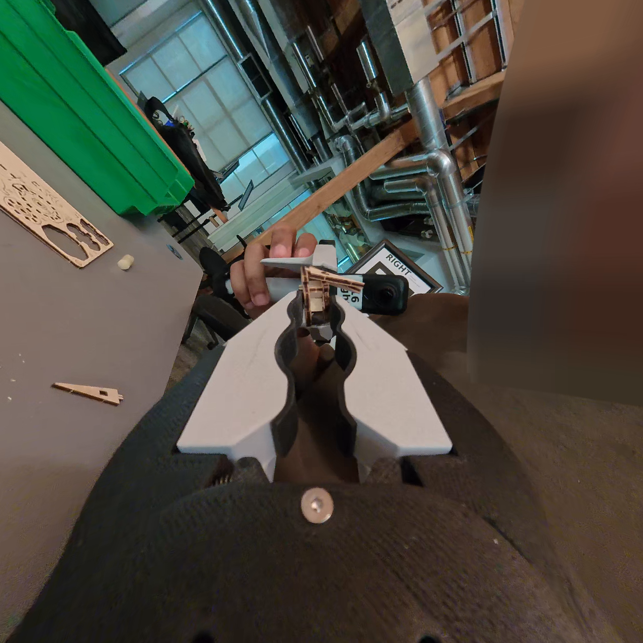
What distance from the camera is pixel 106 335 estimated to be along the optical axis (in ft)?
0.619

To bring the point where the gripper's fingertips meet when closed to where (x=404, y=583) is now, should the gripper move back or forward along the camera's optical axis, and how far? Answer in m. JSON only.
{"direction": "back", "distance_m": 0.111}

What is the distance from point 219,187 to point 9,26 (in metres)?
1.342

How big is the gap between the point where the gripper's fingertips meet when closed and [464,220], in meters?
2.841

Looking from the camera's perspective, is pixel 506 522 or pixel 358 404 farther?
pixel 358 404

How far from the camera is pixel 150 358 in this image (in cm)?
21.3

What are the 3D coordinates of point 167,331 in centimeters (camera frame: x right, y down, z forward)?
(-15.2, 1.0, 26.8)

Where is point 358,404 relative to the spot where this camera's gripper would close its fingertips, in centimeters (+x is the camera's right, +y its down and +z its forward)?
(1.0, 3.7, -7.8)

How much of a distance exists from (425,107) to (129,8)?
4759mm

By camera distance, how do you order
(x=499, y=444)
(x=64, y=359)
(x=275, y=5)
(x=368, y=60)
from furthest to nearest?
(x=275, y=5)
(x=368, y=60)
(x=64, y=359)
(x=499, y=444)

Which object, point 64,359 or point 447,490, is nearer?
point 447,490

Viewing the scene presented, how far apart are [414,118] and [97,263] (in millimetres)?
2986

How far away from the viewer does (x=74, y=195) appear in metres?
0.289

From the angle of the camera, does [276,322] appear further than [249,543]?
Yes

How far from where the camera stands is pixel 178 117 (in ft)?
6.700

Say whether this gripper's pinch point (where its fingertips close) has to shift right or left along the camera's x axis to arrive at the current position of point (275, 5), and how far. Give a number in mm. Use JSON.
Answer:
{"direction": "left", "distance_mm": 579}

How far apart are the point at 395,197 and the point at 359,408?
3.846 m

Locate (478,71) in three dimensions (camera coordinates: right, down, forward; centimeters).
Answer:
(145.5, -231.0, 249.6)

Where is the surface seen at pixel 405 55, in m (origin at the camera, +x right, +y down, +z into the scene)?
(0.630, -2.007, 2.034)

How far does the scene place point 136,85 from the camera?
4972 mm

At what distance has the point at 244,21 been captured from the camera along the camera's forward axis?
12.951ft

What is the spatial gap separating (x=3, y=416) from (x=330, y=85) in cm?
476.8

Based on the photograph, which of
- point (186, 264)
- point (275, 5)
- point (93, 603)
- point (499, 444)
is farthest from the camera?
point (275, 5)

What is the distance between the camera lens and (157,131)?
1331 mm

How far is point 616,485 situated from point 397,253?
778 mm

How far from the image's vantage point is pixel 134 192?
1.152ft

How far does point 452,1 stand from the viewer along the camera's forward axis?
2.266 metres
